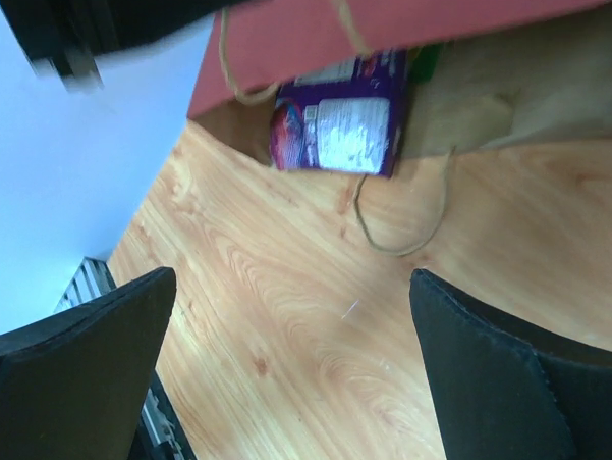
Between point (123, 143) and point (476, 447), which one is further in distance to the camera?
point (123, 143)

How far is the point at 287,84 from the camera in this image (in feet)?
1.19

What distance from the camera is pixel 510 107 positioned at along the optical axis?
0.28m

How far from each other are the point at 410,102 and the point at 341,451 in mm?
282

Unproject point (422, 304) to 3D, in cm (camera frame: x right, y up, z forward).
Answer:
(4.0, -2.6, 13.6)

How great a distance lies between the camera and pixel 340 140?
330 millimetres

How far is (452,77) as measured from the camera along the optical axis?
0.32m

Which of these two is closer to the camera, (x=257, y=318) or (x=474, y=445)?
(x=474, y=445)

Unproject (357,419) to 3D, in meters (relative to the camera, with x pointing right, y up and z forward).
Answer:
(0.038, -0.139, 0.290)

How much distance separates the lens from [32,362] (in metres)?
0.07

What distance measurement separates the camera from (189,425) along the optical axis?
0.40 metres

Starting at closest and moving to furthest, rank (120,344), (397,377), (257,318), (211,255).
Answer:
(120,344) → (397,377) → (257,318) → (211,255)

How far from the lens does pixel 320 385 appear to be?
0.32 m

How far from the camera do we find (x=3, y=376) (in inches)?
2.64

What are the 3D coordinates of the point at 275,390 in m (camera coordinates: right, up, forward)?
(-0.027, -0.139, 0.343)

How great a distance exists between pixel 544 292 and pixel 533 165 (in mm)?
85

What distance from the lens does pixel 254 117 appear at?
0.39m

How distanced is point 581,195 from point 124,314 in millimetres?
260

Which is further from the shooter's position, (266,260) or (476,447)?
(266,260)

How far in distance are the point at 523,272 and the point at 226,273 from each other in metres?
0.28

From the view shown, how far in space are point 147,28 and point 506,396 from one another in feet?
0.50

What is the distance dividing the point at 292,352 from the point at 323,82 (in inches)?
9.21

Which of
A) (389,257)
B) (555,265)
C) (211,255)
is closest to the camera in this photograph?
(555,265)
